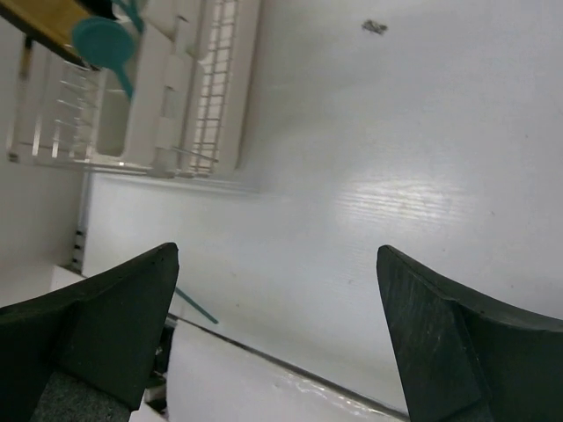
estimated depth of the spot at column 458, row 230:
31 centimetres
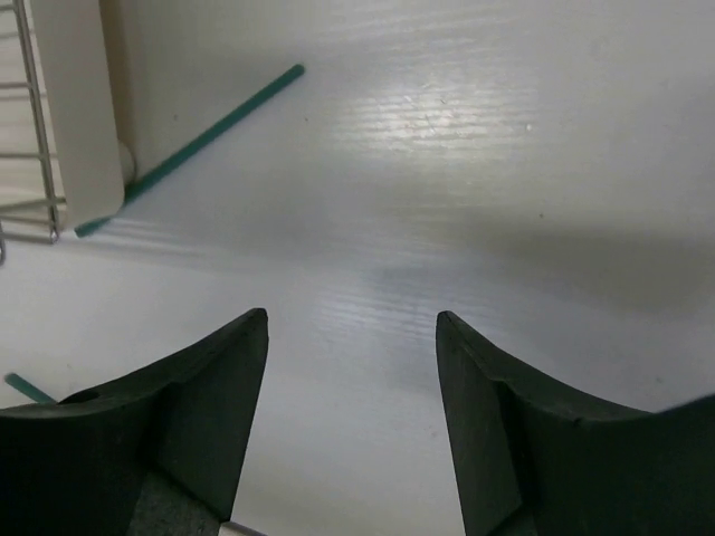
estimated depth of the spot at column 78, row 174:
21 centimetres
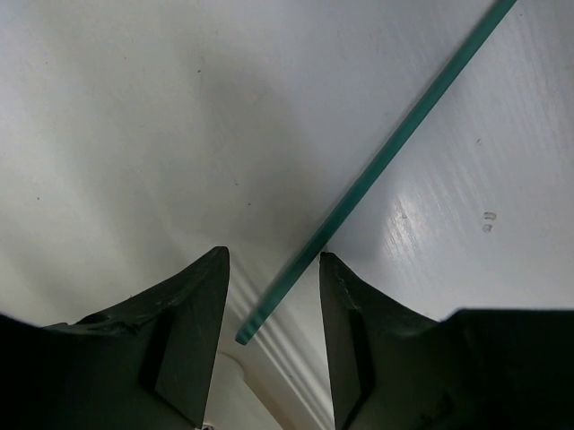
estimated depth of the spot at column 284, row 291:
17 centimetres
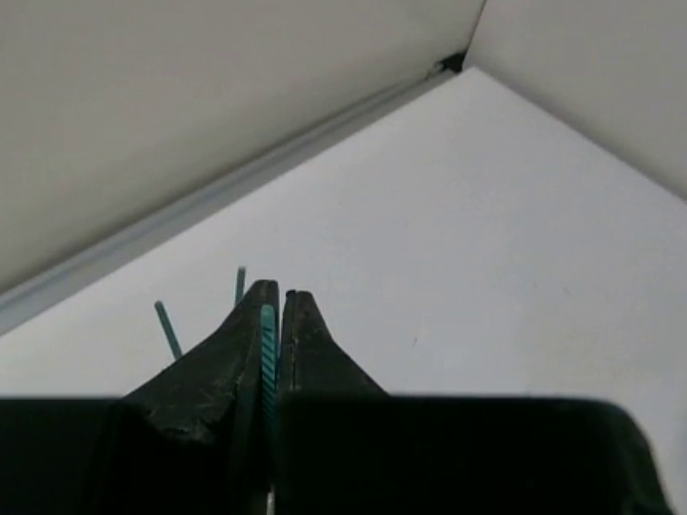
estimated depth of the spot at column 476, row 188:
79 centimetres
